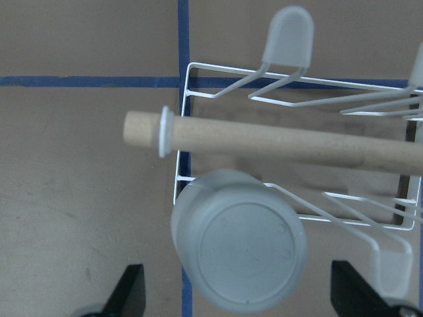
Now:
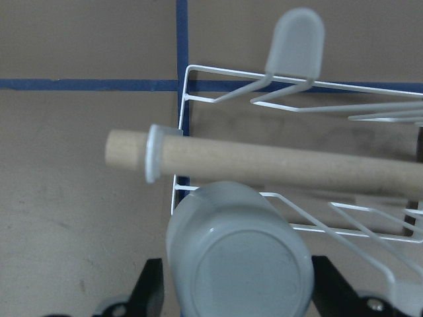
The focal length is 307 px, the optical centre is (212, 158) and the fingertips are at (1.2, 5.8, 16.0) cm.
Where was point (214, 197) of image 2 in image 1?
[215, 179]
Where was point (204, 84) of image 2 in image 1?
[204, 81]
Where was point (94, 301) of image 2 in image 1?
[99, 289]
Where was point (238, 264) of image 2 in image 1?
[238, 233]
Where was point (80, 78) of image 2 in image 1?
[86, 75]
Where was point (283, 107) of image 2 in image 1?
[279, 102]
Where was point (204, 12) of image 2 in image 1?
[204, 13]
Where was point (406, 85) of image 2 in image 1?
[394, 81]
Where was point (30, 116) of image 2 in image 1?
[38, 111]
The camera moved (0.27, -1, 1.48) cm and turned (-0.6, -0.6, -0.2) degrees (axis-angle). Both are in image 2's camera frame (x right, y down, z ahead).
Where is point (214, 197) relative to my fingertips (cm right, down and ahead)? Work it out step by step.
Same point in image 1: (215, 179)
Lens distortion: small
With the camera's turn undone = (215, 179) rotated by (0.6, 0.6, 0.2) degrees = (218, 176)
Parallax in y = 176 - 197 = -21 px
Pixels from centre = 176 - 158 = 18 px
Depth = (focal length * move down - pixels from centre * move ahead) / parallax = (307 * (-1) - 18 * 1.48) / (-21) = (-307 - 26.64) / (-21) = -333.64 / (-21) = 15.9 cm
Right of the camera = (x - centre x) * depth / focal length = (214 - 212) * 15.9 / 307 = 0.1 cm
Down from the camera = (y - centre y) * depth / focal length = (197 - 158) * 15.9 / 307 = 2.0 cm
From the fingertips = (right, down, depth) - fingertips = (0.1, 2.0, 15.9) - (1.2, 5.8, 16.0) = (-1.1, -3.8, -0.1) cm
Would closing now pinch that exact spot? no
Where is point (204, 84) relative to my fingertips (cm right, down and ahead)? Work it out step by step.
Same point in image 1: (204, 81)
Lens distortion: small
With the camera's turn undone = (204, 81) rotated by (0.6, 0.6, 0.2) degrees = (207, 78)
Parallax in y = 78 - 84 = -6 px, too small to triangulate
Depth by eye ~ 26.9 cm
Right of the camera = (x - centre x) * depth / focal length = (204 - 212) * 26.9 / 307 = -0.7 cm
Down from the camera = (y - centre y) * depth / focal length = (84 - 158) * 26.9 / 307 = -6.5 cm
From the fingertips = (right, down, depth) - fingertips = (-0.7, -6.5, 26.9) - (1.2, 5.8, 16.0) = (-1.9, -12.3, 10.9) cm
Would closing now pinch that exact spot? no
